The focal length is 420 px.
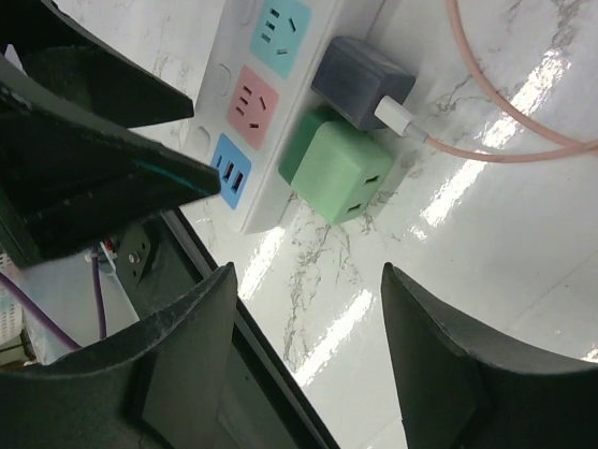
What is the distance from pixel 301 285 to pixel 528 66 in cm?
17.1

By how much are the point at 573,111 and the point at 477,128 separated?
0.04m

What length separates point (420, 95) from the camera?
187mm

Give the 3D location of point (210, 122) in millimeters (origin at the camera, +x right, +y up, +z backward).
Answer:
(-53, 61, -252)

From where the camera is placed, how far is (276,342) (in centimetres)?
29.3

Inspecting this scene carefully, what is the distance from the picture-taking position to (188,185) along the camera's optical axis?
0.622 feet

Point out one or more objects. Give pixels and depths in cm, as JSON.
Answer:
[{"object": "plug", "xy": [343, 168], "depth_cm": 19.1}]

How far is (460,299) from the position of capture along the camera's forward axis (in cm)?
19.0

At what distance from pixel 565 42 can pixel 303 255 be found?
0.17 metres

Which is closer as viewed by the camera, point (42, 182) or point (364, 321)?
point (42, 182)

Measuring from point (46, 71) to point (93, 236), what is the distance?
9.5cm

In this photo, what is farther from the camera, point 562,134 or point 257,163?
point 257,163

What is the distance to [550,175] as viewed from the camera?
155 millimetres

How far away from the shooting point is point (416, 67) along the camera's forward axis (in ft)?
0.61

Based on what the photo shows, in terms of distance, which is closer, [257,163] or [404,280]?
[404,280]

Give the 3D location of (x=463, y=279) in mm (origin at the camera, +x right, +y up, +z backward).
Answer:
(74, -25, -187)

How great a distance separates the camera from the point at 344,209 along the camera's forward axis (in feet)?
0.66

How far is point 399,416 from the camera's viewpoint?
8.89 inches
